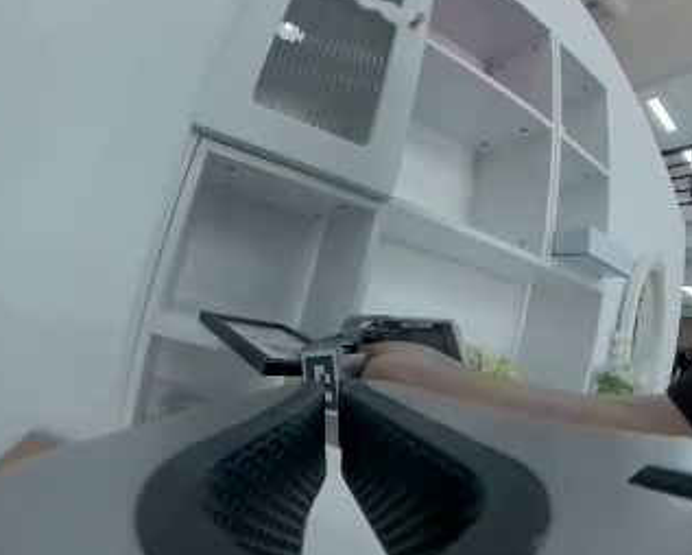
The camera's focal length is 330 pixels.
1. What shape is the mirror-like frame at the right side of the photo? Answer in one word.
Oval
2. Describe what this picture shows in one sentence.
A dark-jawed gripper is in front of a white shelving unit with a glass-paned cabinet door, while a person's arm reaches in from the right holding another device near a black-framed object.
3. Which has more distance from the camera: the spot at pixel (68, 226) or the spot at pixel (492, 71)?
The spot at pixel (492, 71)
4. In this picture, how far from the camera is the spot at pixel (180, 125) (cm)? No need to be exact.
~58 centimeters
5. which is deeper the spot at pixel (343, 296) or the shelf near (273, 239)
The shelf near (273, 239)
